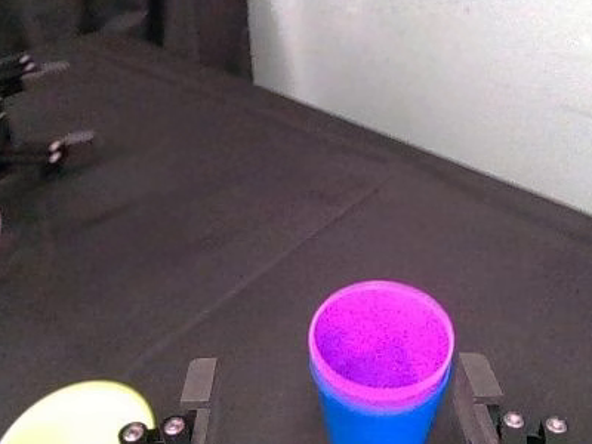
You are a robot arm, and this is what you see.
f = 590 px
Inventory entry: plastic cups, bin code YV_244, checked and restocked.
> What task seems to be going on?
The gripper seems to be lining up to grasp a blue cup.
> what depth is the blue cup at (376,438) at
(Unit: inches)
10.3 inches
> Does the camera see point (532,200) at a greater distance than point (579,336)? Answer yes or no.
yes
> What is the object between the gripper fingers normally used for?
It looks like a cup, which is normally used for holding drinks.
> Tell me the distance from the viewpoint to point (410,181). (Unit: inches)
20.4 inches
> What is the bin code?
YV_244
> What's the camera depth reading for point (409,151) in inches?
21.9 inches
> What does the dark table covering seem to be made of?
Black fabric
